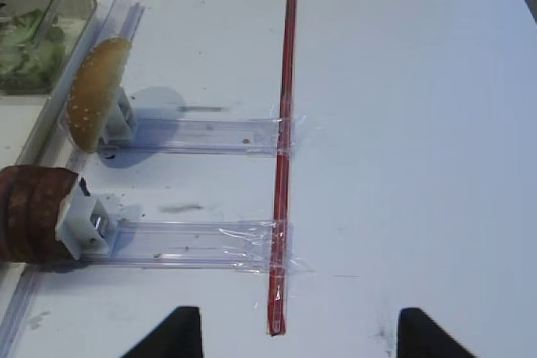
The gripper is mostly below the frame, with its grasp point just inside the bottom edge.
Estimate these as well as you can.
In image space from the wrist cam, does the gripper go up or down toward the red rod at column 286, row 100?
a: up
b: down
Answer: a: up
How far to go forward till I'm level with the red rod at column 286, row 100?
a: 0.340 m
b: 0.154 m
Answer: a: 0.340 m
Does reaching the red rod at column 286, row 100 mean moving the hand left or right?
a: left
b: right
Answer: a: left
